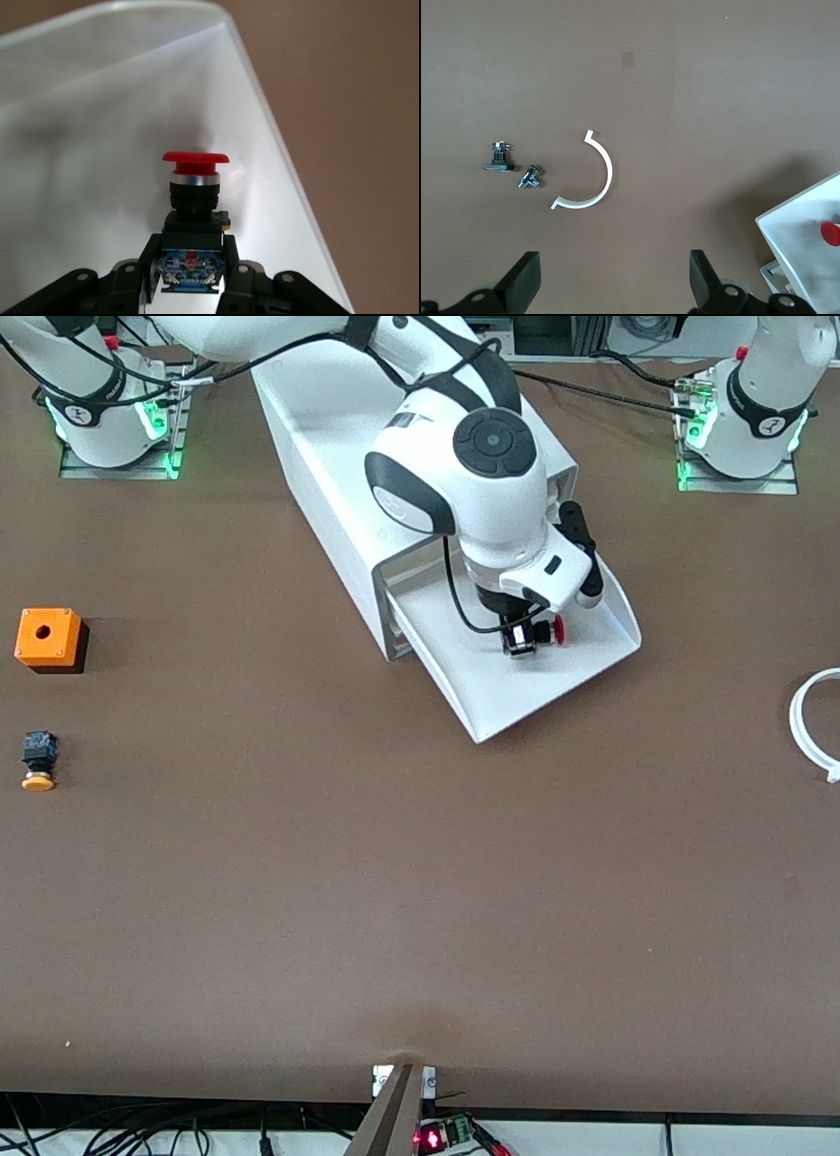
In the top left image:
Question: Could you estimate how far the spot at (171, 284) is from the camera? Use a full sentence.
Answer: From the viewpoint of this photo, the spot at (171, 284) is 0.138 m away.

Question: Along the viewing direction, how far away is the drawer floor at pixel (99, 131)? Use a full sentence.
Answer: The distance between the camera and the drawer floor at pixel (99, 131) comes out to 0.180 m.

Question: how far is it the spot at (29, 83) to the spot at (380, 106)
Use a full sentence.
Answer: The distance of the spot at (29, 83) from the spot at (380, 106) is about 0.277 m.

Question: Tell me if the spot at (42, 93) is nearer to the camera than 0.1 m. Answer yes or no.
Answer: no

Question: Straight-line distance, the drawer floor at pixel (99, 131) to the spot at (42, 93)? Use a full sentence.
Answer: The estimated distance from the spot at (42, 93) to the drawer floor at pixel (99, 131) is 0.047 m.

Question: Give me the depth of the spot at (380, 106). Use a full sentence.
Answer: The spot at (380, 106) sits 0.223 m from the camera.

